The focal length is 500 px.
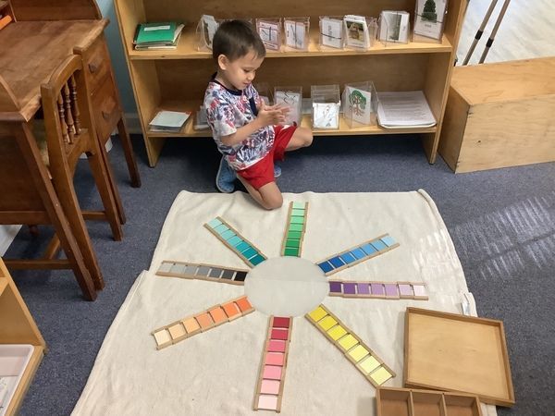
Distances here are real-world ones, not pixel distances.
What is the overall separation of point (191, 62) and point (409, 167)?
3.67 feet

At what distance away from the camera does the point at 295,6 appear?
216 cm

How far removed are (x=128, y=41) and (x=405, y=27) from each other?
3.62 feet

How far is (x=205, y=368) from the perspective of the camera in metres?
1.46

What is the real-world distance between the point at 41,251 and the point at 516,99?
1969 millimetres

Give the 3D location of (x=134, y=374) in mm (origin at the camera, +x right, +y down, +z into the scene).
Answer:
(-416, 486, 1445)

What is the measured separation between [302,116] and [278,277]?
2.88 ft

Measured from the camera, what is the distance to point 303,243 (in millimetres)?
1843

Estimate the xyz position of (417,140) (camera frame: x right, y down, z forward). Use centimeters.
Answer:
(68, -33, 242)

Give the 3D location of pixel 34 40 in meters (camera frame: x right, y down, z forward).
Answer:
(-0.83, -0.57, 1.69)

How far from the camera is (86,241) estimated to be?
161cm

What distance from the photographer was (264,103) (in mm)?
2057

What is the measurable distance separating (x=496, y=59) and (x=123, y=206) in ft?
7.81

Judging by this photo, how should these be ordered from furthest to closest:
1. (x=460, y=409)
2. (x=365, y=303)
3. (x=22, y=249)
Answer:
(x=22, y=249) → (x=365, y=303) → (x=460, y=409)

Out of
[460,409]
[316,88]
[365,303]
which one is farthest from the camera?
[316,88]

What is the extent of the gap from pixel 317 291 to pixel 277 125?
77 centimetres

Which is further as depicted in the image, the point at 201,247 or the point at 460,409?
the point at 201,247

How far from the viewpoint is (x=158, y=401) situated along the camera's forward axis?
4.52 feet

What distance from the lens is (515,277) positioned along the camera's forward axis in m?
1.72

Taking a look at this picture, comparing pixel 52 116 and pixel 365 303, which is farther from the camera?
pixel 365 303

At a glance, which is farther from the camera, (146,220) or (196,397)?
(146,220)

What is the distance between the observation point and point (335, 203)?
79.5 inches

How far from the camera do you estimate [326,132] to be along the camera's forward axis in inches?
85.4
